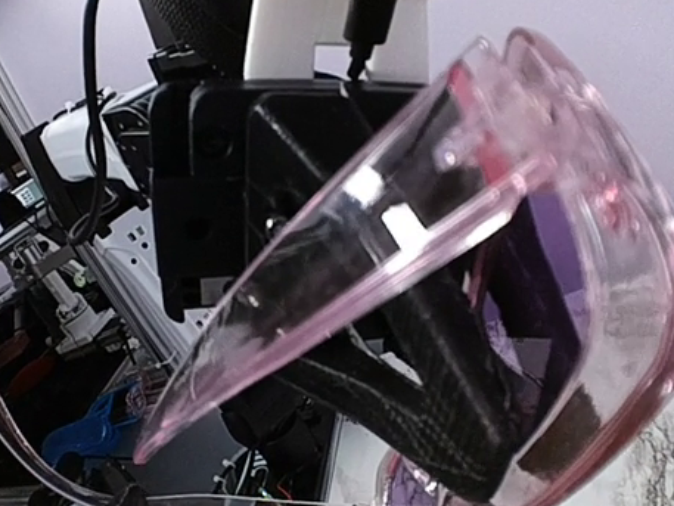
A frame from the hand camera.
Camera distance of pixel (3, 273)?
320.9 cm
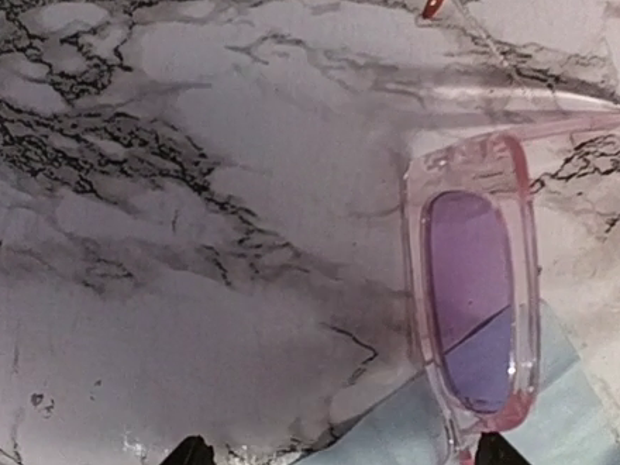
Camera distance of pixel (489, 21)?
11.9 cm
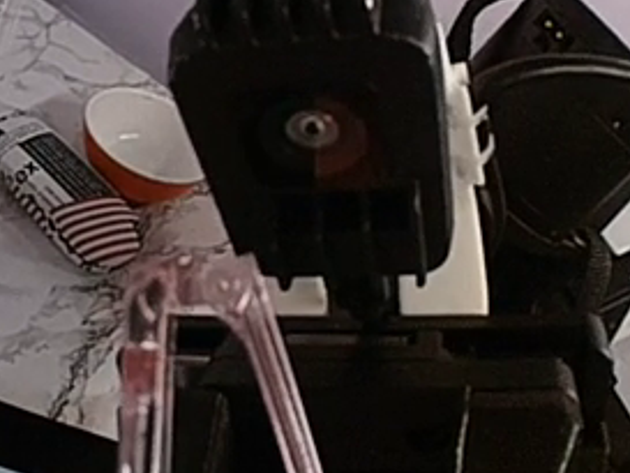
Camera distance of pixel (79, 455)?
41.2 cm
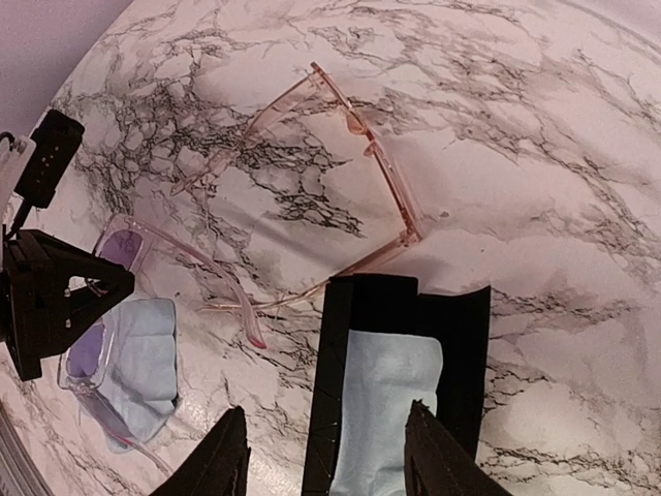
Camera distance of pixel (396, 101)?
25.5 cm
